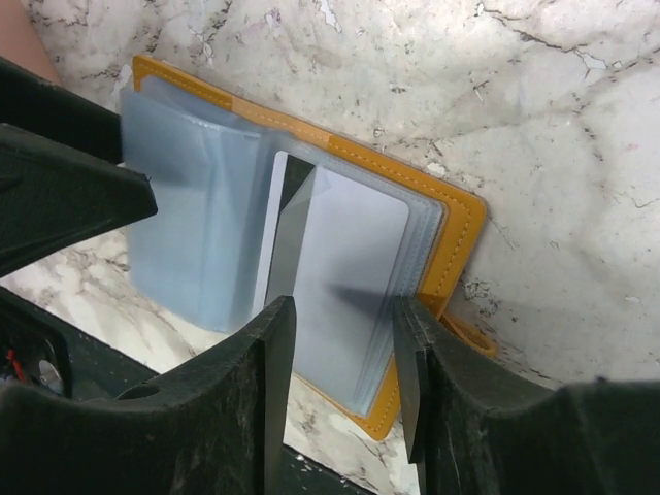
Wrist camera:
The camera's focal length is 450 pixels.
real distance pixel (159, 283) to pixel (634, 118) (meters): 0.191
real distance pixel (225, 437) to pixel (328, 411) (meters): 0.135
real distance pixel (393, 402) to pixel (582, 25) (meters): 0.136
